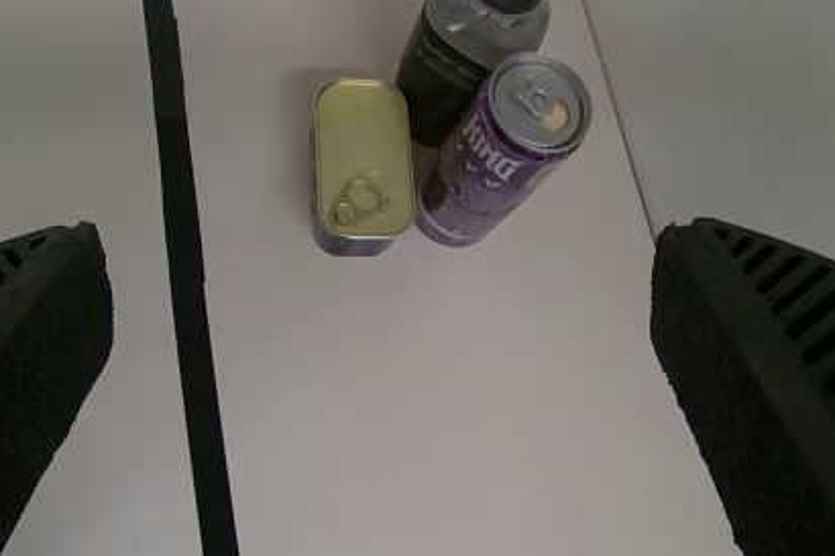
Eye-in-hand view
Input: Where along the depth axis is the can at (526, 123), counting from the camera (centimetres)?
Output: 38.7
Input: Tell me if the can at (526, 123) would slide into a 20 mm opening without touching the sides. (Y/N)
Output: N.
